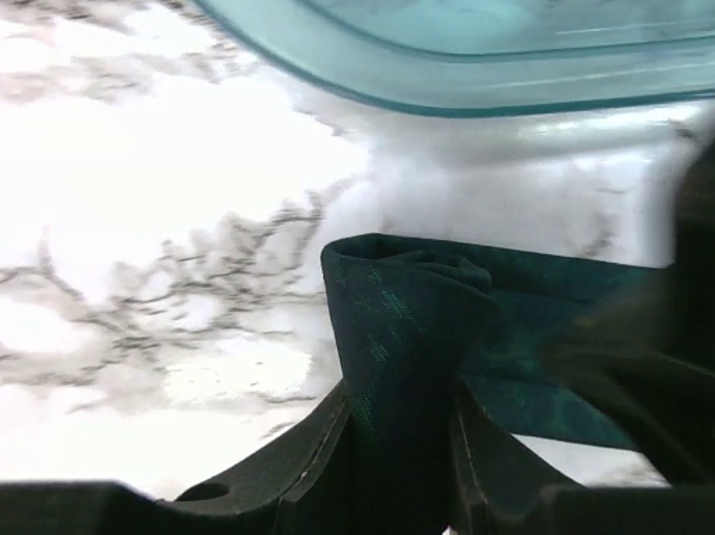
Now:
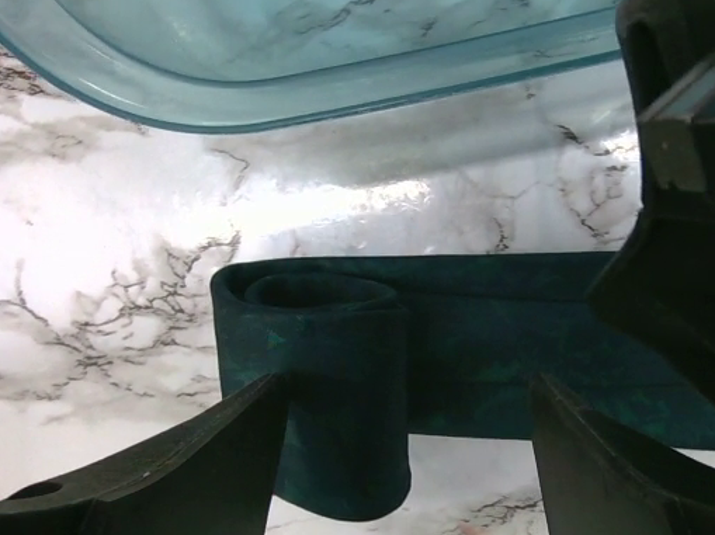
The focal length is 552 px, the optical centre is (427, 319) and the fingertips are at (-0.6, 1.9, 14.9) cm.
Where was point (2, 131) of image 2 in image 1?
[28, 60]
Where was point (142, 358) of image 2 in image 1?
[195, 342]
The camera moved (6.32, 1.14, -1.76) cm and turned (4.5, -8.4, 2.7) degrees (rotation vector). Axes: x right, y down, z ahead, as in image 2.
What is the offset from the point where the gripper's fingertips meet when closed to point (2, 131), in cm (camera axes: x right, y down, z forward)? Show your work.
Same point in image 1: (28, 60)
Lens distortion: small
Corrected for the turn = (28, 60) rotated by (-4.5, 8.4, -2.7) degrees = (140, 146)
Parallax in x = 140 − 2 = 138 px
Pixels from centre = 140 − 427 = -287 px
Depth = (focal length × move right − pixels from centre × move ahead) / parallax = (552 × 6.32 − (-287) × (-1.76)) / 138 = (3488.64 − 505.12) / 138 = 2983.52 / 138 = 21.6 cm
Right of the camera ≈ -16.9 cm
Down from the camera ≈ -7.5 cm
From the fingertips = (right, down, depth) − fingertips = (-16.9, -7.5, 21.6) − (-0.6, 1.9, 14.9) = (-16.3, -9.4, 6.7) cm
Between the fingers? no
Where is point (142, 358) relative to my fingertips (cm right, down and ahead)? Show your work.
Same point in image 1: (195, 342)
Lens distortion: small
Corrected for the turn = (195, 342) rotated by (-4.5, 8.4, -2.7) degrees = (286, 392)
Parallax in x = 286 − 142 = 144 px
Pixels from centre = 286 − 427 = -141 px
Depth = (focal length × move right − pixels from centre × move ahead) / parallax = (552 × 6.32 − (-141) × (-1.76)) / 144 = (3488.64 − 248.16) / 144 = 3240.48 / 144 = 22.5 cm
Right of the camera = (x − centre x) × depth / focal length = (142 − 427) × 22.5 / 552 = -11.6 cm
Down from the camera = (y − centre y) × depth / focal length = (358 − 319) × 22.5 / 552 = 1.6 cm
From the fingertips = (right, down, depth) − fingertips = (-11.6, 1.6, 22.5) − (-0.6, 1.9, 14.9) = (-11.0, -0.3, 7.6) cm
Between the fingers? no
